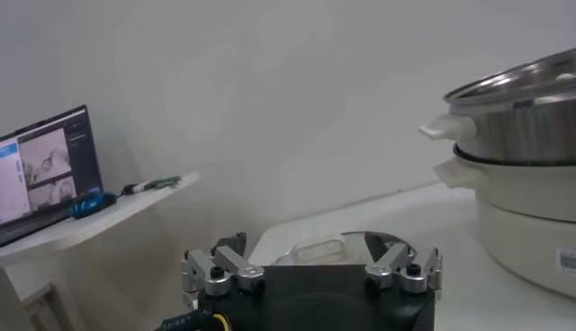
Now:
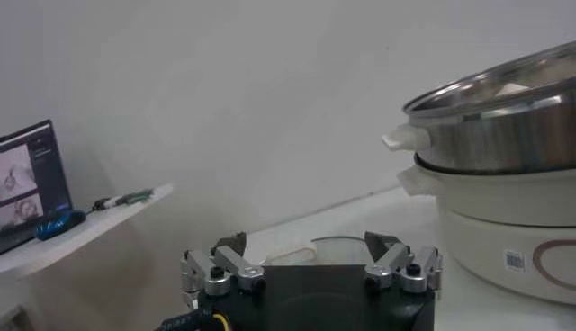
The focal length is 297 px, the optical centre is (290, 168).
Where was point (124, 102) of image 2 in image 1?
[155, 90]
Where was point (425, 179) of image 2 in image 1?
[466, 171]
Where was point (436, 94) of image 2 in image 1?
[480, 85]
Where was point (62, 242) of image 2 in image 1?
[95, 220]
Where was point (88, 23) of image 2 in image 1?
[124, 12]
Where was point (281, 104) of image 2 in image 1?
[309, 95]
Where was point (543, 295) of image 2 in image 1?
out of view
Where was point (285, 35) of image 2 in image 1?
[317, 24]
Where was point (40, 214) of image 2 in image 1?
[74, 195]
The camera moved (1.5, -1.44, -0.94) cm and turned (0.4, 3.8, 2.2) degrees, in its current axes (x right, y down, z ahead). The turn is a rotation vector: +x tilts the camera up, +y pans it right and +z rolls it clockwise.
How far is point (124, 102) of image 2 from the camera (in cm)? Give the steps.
Match in image 1: (155, 90)
Lens distortion: small
Corrected for the turn = (155, 90) rotated by (-0.4, -3.8, -2.2) degrees = (128, 95)
Shift in y = 95 - 102 = -7 px, too small to triangulate
Depth by eye: about 75.8 cm
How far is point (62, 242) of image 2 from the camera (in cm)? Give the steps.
Match in image 1: (95, 220)
Lens distortion: small
Corrected for the turn = (95, 220) rotated by (-0.4, -3.8, -2.2) degrees = (68, 233)
Shift in y = 233 - 242 = -9 px, too small to triangulate
Depth by eye: about 41.6 cm
